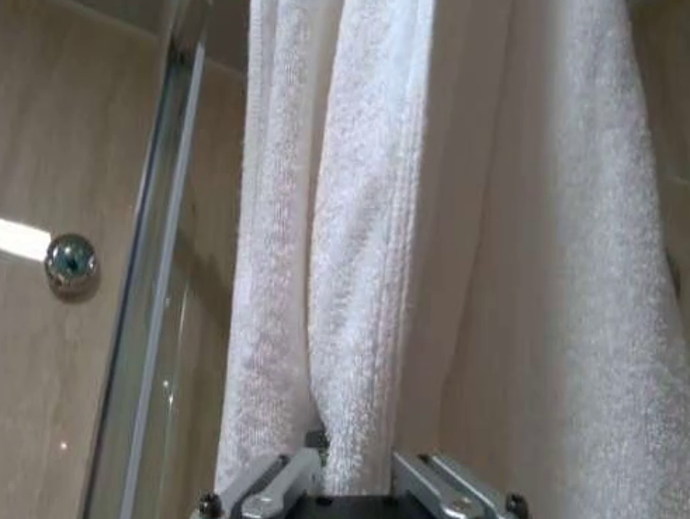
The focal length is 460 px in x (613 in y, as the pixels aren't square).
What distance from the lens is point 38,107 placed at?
2.949 ft

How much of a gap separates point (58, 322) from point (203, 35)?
0.492 meters

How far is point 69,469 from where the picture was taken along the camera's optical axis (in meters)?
0.747

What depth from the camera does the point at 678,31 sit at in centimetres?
93.6

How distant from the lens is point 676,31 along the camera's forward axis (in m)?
0.940

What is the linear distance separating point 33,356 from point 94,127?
1.228ft

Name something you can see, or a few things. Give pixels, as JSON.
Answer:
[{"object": "towel", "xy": [360, 231]}]

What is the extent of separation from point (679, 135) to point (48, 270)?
1198mm

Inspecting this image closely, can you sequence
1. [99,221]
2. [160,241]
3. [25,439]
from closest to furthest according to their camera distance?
[160,241], [25,439], [99,221]

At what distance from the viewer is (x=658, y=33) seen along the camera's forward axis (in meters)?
0.974

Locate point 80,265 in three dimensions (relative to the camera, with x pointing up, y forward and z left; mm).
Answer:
(-8, 839, 504)

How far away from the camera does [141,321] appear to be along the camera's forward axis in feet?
1.560

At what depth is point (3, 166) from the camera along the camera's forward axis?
84.0 centimetres

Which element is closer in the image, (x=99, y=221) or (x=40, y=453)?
(x=40, y=453)

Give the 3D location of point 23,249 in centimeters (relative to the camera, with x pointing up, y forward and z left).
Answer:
(1.4, 81.4, 59.9)

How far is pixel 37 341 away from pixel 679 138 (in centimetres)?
121.7

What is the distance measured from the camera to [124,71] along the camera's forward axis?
1.000 meters

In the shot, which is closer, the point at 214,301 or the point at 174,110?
the point at 174,110
